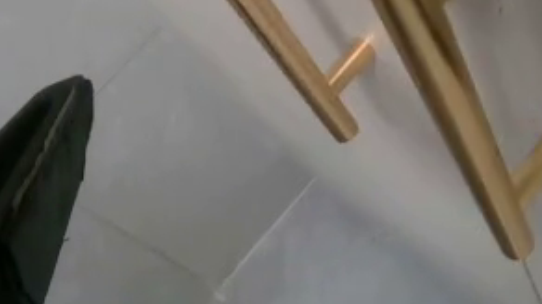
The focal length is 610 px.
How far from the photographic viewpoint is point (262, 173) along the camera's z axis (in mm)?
846

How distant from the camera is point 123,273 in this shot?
788 millimetres

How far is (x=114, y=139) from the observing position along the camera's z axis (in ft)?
2.23

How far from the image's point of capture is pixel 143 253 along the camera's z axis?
2.587 ft

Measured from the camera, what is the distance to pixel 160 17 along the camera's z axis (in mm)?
629

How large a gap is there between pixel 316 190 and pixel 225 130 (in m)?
0.21

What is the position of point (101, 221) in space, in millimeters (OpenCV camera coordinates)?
(-200, 81, 724)

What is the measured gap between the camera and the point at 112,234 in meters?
0.74

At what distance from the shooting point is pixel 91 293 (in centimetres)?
77.7

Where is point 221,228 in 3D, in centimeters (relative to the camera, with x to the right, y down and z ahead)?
(-6.8, 10.5, 85.3)

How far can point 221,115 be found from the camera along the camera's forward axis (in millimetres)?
752

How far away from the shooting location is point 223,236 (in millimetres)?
864

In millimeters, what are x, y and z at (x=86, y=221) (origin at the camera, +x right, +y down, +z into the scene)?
(-215, 80, 714)

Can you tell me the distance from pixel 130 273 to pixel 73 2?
372mm
